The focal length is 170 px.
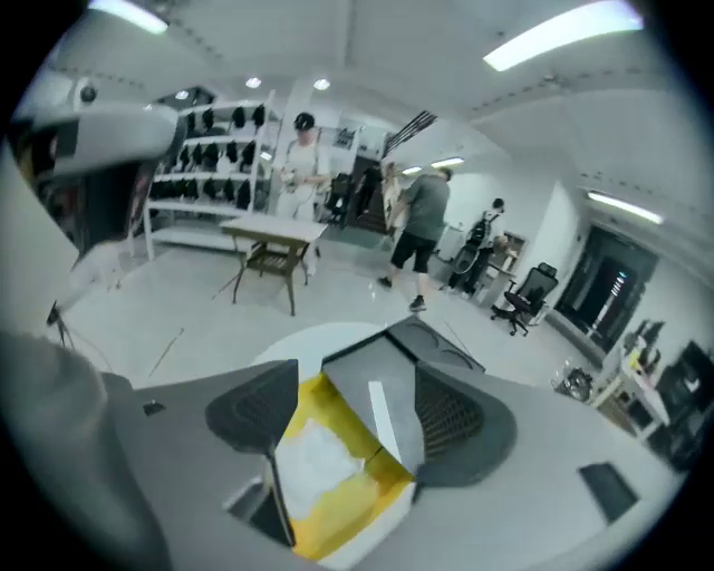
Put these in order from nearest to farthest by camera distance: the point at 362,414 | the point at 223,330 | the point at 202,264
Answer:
1. the point at 362,414
2. the point at 223,330
3. the point at 202,264

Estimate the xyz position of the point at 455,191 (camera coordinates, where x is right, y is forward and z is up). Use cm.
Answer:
(243.8, 351.9, 221.4)

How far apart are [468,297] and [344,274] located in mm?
2058

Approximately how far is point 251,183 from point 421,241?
1.999m

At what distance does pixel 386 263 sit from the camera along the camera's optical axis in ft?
9.111

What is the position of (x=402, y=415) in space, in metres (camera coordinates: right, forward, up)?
(0.064, 0.196, -0.192)

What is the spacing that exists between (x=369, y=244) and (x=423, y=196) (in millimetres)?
1537

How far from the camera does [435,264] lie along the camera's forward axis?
9.899 ft

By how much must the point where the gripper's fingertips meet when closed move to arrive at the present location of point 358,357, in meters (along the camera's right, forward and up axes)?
(0.009, 0.165, -0.079)

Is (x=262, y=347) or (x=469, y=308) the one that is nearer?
(x=262, y=347)

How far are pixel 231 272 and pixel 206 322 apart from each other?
0.768m

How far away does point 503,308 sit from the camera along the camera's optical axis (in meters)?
2.271

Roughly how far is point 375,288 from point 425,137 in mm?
3849

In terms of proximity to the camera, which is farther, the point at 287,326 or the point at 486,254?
the point at 486,254

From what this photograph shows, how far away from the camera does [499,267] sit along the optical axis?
2.104 m

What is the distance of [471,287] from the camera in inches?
96.26

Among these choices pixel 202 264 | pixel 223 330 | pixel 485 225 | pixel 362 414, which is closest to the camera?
pixel 362 414

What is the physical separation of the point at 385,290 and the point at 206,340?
1895mm

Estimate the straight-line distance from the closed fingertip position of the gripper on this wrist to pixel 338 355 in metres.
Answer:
0.166

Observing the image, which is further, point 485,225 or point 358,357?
point 485,225

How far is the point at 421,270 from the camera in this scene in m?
1.832

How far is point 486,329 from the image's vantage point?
1.829m

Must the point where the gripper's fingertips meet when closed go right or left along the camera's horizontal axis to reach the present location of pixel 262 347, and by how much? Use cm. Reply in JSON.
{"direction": "left", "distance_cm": 63.5}

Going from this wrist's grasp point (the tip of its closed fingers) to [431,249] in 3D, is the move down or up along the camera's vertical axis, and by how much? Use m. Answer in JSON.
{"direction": "up", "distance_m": 0.391}

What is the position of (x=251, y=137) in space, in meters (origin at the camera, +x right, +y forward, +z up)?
(-1.124, 1.279, 1.522)

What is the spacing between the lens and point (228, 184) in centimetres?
157.0

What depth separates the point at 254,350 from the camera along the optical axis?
96.5 cm
